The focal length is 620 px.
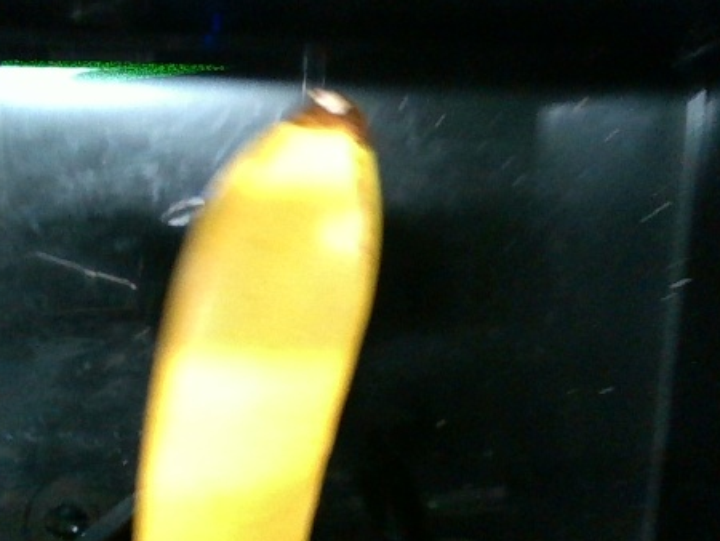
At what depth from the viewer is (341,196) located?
0.12m

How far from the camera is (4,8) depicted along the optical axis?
0.378 feet

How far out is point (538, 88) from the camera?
140 millimetres

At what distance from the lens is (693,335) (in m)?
0.16

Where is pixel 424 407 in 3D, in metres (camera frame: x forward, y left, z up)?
(0.151, -0.015, -0.033)

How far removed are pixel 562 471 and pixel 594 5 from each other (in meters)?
0.11

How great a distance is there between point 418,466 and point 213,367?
0.06 m

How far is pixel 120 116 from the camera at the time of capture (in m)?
0.12

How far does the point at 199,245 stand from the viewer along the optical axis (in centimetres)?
11.7

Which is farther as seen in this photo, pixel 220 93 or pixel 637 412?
pixel 637 412

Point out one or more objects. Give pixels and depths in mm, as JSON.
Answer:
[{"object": "box floor", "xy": [565, 298], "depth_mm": 151}, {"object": "banana", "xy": [258, 396], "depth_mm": 121}]

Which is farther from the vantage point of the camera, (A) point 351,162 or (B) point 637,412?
(B) point 637,412

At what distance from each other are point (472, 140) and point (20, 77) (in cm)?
9.6

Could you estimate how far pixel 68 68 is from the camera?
4.79 inches

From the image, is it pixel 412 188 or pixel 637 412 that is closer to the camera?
pixel 412 188

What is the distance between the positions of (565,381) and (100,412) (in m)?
0.11

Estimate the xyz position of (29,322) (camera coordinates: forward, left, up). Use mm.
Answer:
(130, 72, -11)

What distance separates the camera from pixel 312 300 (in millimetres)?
122
